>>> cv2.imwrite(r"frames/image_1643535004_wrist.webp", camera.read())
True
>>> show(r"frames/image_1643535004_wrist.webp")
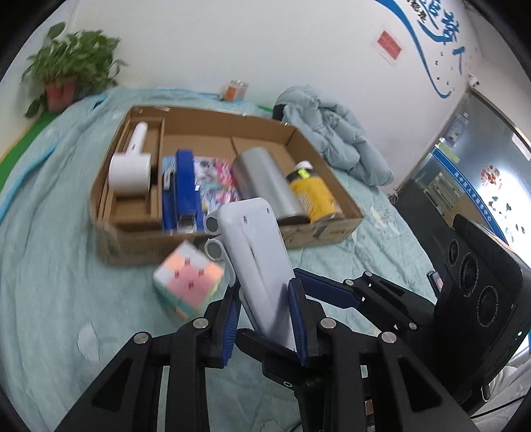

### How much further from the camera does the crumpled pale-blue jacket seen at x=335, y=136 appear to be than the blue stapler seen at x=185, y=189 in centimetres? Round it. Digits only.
38

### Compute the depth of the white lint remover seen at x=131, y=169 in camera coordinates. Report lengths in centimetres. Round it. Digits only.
23

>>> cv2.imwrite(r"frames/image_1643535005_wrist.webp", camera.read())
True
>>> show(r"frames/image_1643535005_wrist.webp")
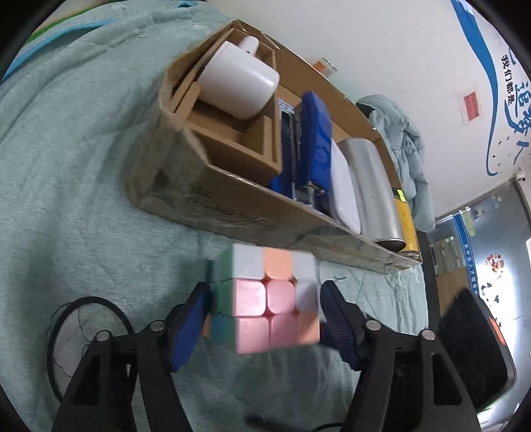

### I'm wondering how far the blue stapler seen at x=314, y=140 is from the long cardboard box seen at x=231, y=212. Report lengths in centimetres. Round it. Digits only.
9

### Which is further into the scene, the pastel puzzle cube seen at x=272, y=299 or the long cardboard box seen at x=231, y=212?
long cardboard box

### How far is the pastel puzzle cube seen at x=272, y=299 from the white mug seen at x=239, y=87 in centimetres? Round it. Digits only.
16

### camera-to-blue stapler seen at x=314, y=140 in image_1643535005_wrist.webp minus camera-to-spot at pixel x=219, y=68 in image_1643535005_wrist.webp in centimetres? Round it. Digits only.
4

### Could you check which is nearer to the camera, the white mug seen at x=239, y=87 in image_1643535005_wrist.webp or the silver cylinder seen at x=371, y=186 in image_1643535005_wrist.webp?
white mug

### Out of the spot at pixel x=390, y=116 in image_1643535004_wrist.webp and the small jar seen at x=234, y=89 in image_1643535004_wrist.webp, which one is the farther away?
spot at pixel x=390, y=116 in image_1643535004_wrist.webp

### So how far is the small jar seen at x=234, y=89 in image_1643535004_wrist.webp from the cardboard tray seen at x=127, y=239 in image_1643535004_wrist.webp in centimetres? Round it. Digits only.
87

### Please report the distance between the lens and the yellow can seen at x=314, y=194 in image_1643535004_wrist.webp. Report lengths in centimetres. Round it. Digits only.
35

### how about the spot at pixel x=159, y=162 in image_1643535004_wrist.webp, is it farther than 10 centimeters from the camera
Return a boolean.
True

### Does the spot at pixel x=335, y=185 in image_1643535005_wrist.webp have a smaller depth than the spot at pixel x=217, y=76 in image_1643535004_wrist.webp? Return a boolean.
True

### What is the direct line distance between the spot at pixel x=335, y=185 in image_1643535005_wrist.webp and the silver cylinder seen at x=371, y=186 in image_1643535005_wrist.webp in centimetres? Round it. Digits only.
10

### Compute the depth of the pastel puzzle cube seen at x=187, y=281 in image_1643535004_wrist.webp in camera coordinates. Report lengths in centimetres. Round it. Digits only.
20

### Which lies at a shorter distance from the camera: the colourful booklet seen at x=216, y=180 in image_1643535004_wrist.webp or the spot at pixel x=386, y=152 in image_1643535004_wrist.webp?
colourful booklet seen at x=216, y=180 in image_1643535004_wrist.webp

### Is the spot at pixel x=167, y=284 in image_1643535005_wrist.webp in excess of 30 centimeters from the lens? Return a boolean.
False

